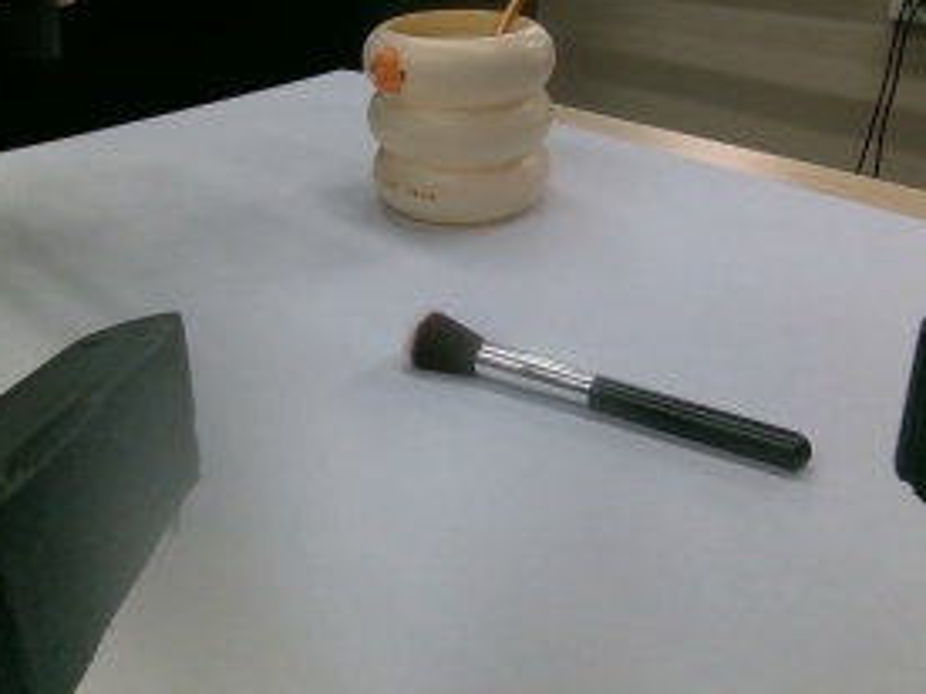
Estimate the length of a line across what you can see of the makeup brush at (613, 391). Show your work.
Physical size ≈ 14.3 cm
Edges: (417, 337), (809, 445)
Size in pixels = sqrt((809 - 417)^2 + (445 - 337)^2) = 407 px
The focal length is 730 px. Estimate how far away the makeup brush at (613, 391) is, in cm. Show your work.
Depth = focal length * physical size / size in pixels = 730 * 14.3 / 407 = 25.6 cm
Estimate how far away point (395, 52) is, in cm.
35.9
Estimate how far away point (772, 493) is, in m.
0.23
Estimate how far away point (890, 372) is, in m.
0.28
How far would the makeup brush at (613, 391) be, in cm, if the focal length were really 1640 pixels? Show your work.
Depth = focal length * physical size / size in pixels = 1640 * 14.3 / 407 = 57.6 cm
